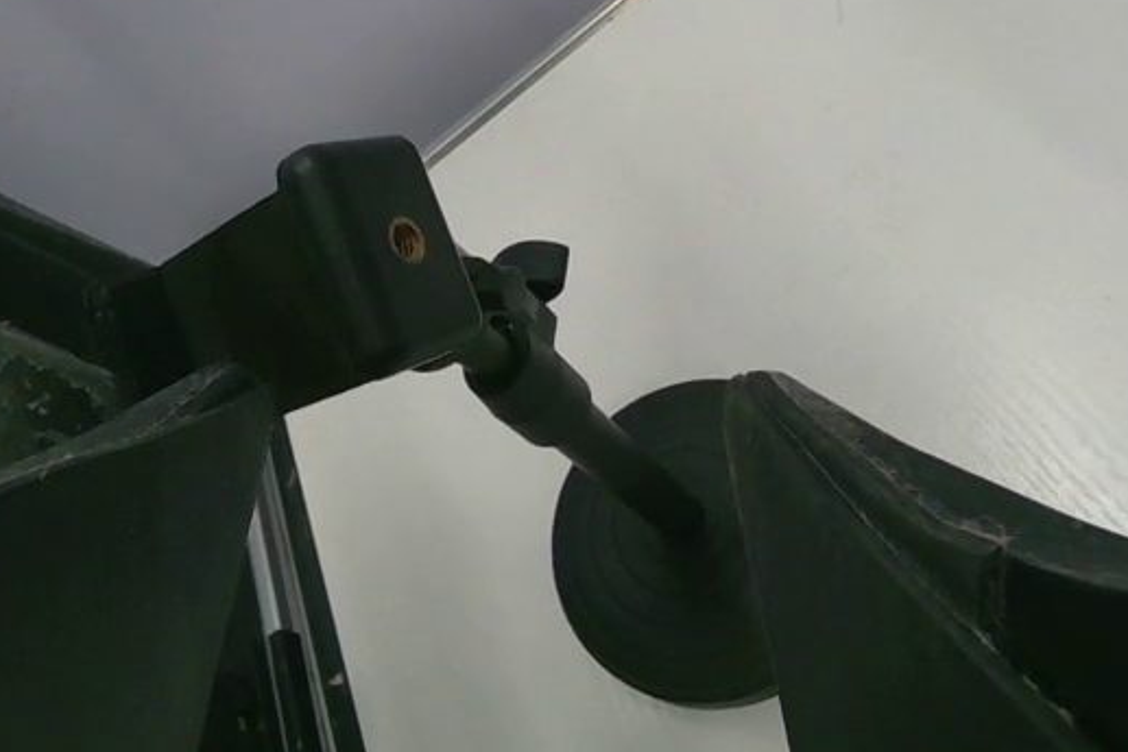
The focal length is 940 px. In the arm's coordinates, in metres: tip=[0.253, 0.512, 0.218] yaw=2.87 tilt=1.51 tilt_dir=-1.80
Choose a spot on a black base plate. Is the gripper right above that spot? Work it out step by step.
Black base plate: pixel (655, 591)
Where the gripper would land: (494, 392)
Error right in the image: about -0.058 m (measured in the arm's xy plane; from this camera angle, the point appears right of the landing spot)
Error up in the image: about 0.027 m (measured in the arm's xy plane; from this camera angle, the point appears below the landing spot)
Image right, in the arm's axes = (cos(yaw), sin(yaw)) = (cos(2.87), sin(2.87)) = (-0.963, 0.268)
Image up, in the arm's axes = (-sin(yaw), cos(yaw)) = (-0.268, -0.963)
Move = error right * image right + error up * image up = -0.058 * (-0.963, 0.268) + 0.027 * (-0.268, -0.963) = (0.049, -0.042) m
Goal = tip + move = (0.253, 0.512) + (0.049, -0.042) = (0.302, 0.470) m
Length of the move = sqrt(0.049^2 + (-0.042)^2) = 0.065 m
Lined up (within 0.02 m)? 0.065 >= 0.02, so no
